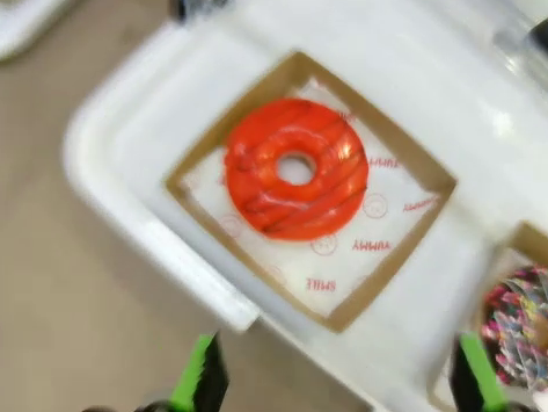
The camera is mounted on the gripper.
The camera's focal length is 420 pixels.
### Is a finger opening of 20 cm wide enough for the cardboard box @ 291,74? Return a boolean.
True

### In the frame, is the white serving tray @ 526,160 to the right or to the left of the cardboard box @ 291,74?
Right

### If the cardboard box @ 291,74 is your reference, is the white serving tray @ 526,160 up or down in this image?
Down

